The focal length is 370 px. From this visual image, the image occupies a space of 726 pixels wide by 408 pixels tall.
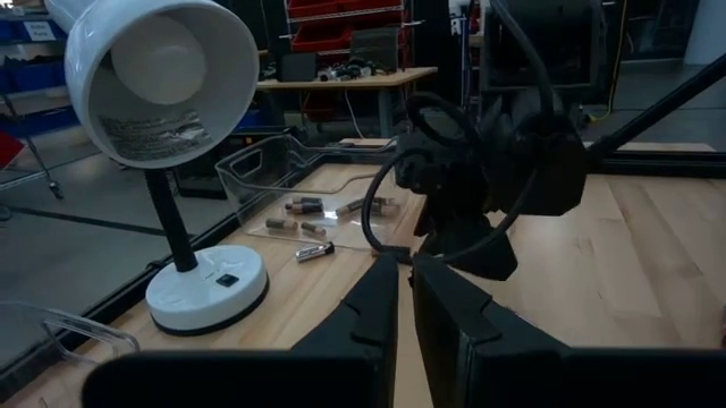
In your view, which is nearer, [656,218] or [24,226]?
[656,218]

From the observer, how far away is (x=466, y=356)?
0.200ft

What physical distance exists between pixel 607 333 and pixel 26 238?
3.471 m

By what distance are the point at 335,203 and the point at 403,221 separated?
0.130 meters

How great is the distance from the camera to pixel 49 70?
406.9 cm

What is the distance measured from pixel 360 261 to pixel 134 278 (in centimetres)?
26.6

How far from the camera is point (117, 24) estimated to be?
0.644ft

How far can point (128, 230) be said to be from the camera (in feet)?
8.421

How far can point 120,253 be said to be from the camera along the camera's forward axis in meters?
2.271

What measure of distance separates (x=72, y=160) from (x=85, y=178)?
704 millimetres

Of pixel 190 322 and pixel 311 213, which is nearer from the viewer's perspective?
pixel 190 322

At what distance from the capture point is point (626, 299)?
0.349 m

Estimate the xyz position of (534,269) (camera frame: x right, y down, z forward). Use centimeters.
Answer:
(18.7, 6.8, 40.3)

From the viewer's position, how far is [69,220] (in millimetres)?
2815

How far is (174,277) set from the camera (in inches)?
15.80

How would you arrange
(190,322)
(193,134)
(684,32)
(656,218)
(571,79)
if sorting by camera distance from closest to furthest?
(571,79) → (193,134) → (190,322) → (656,218) → (684,32)

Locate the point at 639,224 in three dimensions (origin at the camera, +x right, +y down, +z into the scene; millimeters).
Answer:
(349, 23, 464)

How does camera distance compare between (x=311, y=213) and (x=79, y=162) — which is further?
(x=79, y=162)

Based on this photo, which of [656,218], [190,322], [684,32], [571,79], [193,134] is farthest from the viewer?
[684,32]

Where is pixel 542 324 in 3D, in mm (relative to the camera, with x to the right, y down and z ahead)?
(160, 106, 331)

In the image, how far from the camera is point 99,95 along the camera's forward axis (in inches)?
9.76

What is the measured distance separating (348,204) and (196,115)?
29.1 centimetres

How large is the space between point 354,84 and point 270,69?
47.04 inches
